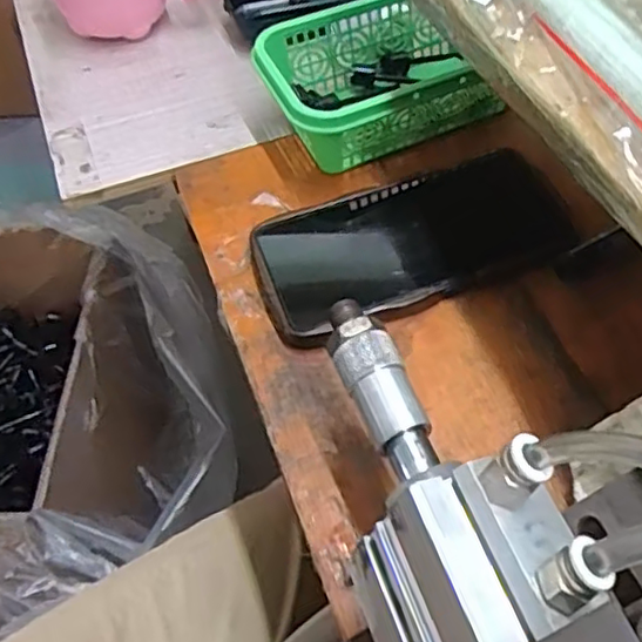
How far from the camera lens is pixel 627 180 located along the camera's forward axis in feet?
0.728

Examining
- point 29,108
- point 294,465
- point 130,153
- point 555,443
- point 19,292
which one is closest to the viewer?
point 555,443

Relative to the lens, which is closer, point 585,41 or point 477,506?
point 477,506

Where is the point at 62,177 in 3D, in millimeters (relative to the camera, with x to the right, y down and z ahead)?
(-153, -87, 436)

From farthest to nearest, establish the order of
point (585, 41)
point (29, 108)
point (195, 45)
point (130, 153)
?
point (29, 108)
point (195, 45)
point (130, 153)
point (585, 41)

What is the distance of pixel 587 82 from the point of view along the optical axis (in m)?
0.243

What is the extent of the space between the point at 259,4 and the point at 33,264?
1.443ft

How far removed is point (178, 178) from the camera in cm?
43.1

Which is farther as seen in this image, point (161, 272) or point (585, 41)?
point (161, 272)

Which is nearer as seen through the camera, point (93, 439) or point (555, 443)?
point (555, 443)

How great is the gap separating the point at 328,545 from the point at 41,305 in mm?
674

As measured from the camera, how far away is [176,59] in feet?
1.598

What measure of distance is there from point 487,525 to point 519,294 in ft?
0.557

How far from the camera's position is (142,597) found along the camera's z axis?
0.456 metres

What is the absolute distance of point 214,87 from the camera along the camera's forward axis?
1.549 feet

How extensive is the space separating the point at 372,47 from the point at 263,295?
0.607ft

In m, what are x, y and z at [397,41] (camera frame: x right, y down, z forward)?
(0.049, -0.182, 0.445)

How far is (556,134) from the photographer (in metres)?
0.246

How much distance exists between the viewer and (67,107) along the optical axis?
0.477 metres

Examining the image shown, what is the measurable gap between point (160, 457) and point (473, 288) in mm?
475

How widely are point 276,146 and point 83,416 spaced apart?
366 mm

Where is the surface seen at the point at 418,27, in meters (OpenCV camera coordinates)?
(0.063, -0.192, 0.446)

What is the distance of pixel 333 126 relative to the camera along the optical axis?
37.2cm
